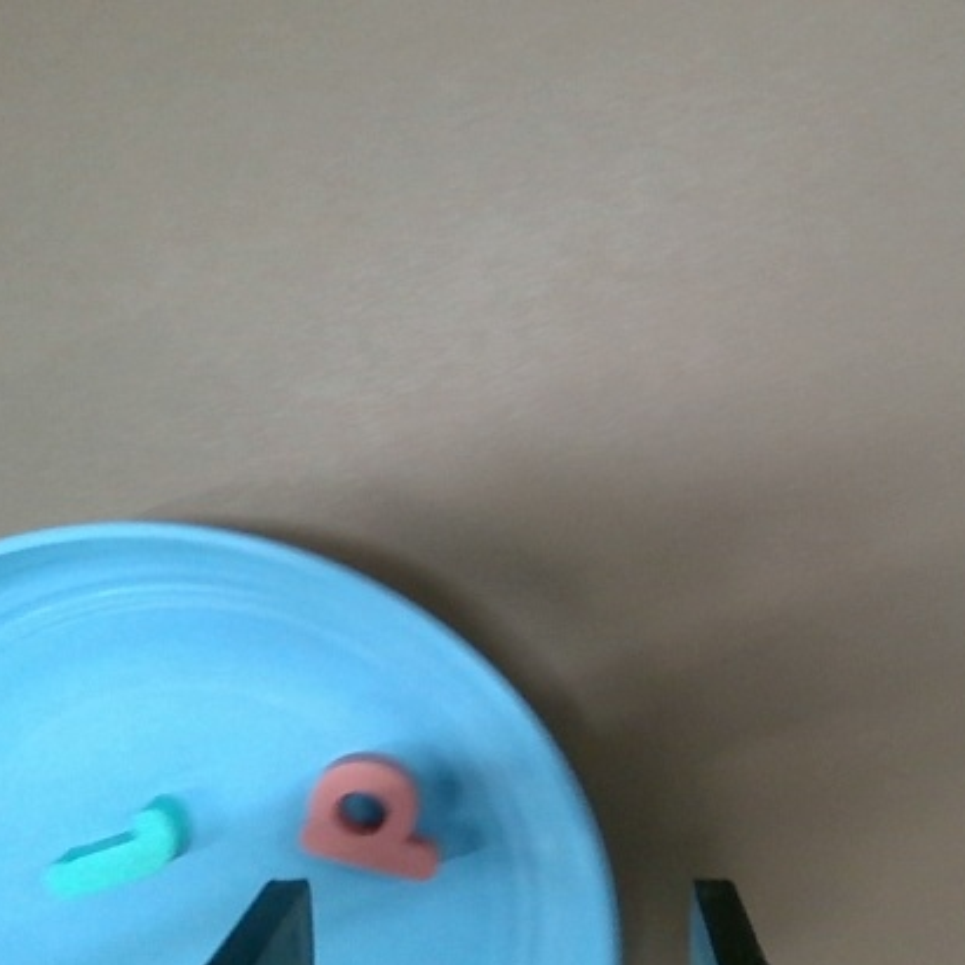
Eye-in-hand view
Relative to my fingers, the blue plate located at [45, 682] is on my left.
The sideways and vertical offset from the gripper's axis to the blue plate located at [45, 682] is 4.1 in to the left and 1.4 in up.
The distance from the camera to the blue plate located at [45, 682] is 8.0 in.
